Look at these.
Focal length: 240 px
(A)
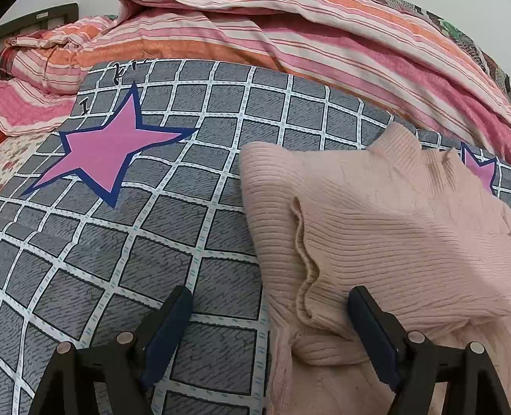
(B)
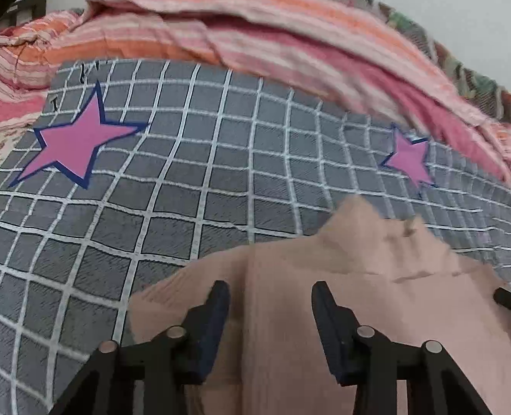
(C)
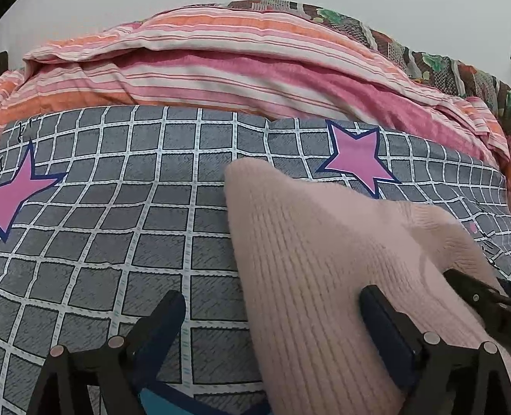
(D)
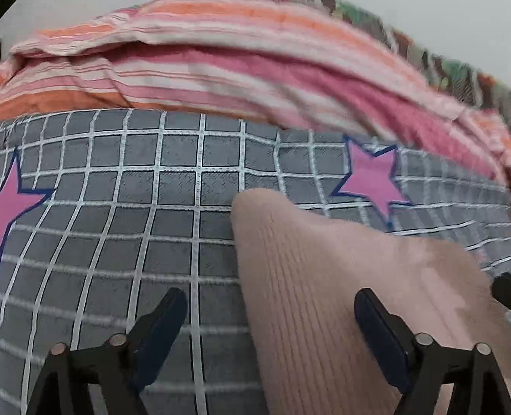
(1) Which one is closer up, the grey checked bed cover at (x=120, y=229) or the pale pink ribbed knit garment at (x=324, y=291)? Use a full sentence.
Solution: In the depth comparison of the grey checked bed cover at (x=120, y=229) and the pale pink ribbed knit garment at (x=324, y=291), the closer one is the pale pink ribbed knit garment.
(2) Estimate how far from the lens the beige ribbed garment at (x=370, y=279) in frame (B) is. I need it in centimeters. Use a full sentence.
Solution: The distance between the lens and the beige ribbed garment at (x=370, y=279) in frame (B) is 14.8 cm.
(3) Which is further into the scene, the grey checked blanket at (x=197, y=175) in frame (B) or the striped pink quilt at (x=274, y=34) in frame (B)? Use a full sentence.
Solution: Ranking the grey checked blanket at (x=197, y=175) in frame (B) and the striped pink quilt at (x=274, y=34) in frame (B) by depth, the farther comes out as the striped pink quilt.
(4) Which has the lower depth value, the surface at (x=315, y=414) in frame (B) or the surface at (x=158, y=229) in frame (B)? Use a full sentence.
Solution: Checking the surface at (x=315, y=414) in frame (B) against the surface at (x=158, y=229) in frame (B), the one with less depth is the surface at (x=315, y=414) in frame (B).
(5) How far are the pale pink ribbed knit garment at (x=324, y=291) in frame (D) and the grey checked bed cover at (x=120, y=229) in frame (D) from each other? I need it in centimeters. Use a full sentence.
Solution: As the crow flies, the pale pink ribbed knit garment at (x=324, y=291) in frame (D) to the grey checked bed cover at (x=120, y=229) in frame (D) is 17.2 cm.
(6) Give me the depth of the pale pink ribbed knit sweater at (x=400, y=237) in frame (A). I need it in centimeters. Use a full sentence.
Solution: The pale pink ribbed knit sweater at (x=400, y=237) in frame (A) has a depth from the camera of 12.4 cm.
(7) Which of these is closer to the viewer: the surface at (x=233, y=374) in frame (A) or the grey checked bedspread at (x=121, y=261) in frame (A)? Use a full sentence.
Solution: Of the surface at (x=233, y=374) in frame (A) and the grey checked bedspread at (x=121, y=261) in frame (A), the lower depth value goes to the surface at (x=233, y=374) in frame (A).
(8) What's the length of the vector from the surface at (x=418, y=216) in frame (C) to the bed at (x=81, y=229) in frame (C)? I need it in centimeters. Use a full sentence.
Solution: The real-world distance between the surface at (x=418, y=216) in frame (C) and the bed at (x=81, y=229) in frame (C) is approximately 29.7 cm.
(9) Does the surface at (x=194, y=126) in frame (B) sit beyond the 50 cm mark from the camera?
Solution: no
